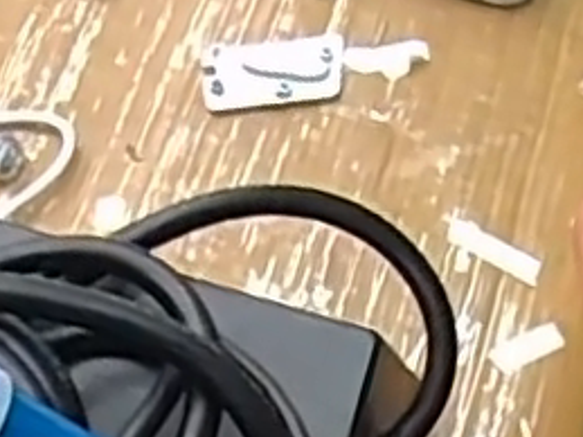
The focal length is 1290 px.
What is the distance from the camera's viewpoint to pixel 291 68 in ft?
1.035

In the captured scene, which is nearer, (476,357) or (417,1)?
(476,357)

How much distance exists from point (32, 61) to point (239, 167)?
0.198 ft

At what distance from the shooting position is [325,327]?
239 mm

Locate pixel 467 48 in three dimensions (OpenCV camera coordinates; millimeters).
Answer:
(44, -43, 322)

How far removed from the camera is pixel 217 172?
0.305 m

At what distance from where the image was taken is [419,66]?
1.041ft

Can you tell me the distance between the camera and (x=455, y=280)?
296 millimetres

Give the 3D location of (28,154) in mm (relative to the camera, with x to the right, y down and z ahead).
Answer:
(-63, -15, 310)

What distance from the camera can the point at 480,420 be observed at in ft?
0.928

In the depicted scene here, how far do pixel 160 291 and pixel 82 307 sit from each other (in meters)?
0.022

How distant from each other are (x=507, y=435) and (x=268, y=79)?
101 millimetres

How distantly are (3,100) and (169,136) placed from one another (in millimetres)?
43

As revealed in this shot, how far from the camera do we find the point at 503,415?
0.929ft

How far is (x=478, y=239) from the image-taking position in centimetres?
29.8

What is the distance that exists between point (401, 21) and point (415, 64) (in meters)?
0.014

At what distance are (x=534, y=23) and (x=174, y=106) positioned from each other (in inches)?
3.69

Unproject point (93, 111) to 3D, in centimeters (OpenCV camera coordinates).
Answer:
(-4.8, -2.6, 31.4)

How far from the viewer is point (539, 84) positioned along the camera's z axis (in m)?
0.319
